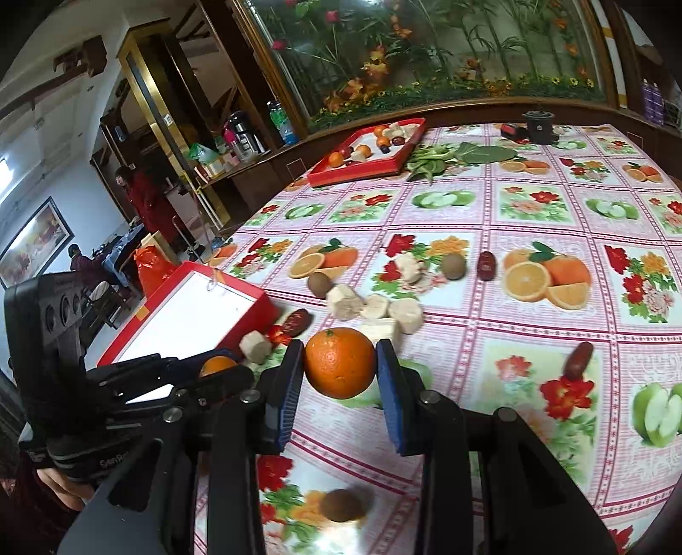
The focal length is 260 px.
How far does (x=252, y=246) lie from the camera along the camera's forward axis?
42.1 cm

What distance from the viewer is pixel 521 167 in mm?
303

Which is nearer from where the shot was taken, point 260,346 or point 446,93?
point 260,346

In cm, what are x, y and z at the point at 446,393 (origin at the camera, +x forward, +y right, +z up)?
(14.6, 6.9, -7.1)

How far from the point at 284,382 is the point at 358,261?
21.1 centimetres

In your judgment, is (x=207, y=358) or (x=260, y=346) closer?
(x=207, y=358)

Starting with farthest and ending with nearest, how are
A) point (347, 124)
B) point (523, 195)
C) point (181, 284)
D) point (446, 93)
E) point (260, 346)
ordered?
point (347, 124), point (446, 93), point (181, 284), point (523, 195), point (260, 346)

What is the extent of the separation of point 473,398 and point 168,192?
18.671 feet

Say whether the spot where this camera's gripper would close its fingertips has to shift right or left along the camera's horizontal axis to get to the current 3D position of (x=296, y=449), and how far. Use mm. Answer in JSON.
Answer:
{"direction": "left", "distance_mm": 29}

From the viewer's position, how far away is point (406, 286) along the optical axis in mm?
230

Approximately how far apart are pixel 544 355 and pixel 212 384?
212 mm

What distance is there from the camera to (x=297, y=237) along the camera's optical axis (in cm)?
38.6

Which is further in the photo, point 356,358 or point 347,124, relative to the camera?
point 347,124

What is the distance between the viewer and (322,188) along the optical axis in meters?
0.51

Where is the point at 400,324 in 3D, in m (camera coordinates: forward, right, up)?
(0.188, 0.046, -0.032)

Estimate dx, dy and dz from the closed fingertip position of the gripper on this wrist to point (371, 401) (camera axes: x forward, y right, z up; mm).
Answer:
(34, 21, -44)

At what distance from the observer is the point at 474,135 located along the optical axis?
45.6cm

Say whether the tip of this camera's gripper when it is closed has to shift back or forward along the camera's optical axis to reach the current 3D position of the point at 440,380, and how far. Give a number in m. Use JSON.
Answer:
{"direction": "forward", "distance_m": 0.026}

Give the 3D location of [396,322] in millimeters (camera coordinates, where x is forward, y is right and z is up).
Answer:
(180, 41, -29)

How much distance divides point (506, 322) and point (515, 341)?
1.8 cm

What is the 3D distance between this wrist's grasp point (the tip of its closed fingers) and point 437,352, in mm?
82

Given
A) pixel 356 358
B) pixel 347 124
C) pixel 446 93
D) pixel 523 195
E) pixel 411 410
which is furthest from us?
pixel 347 124

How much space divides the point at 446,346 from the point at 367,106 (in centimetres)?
139.9

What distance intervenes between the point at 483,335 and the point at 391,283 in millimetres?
100

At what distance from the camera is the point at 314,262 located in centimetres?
31.5

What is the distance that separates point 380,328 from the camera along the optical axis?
17.7cm

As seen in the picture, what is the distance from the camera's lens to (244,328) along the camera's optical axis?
0.23m
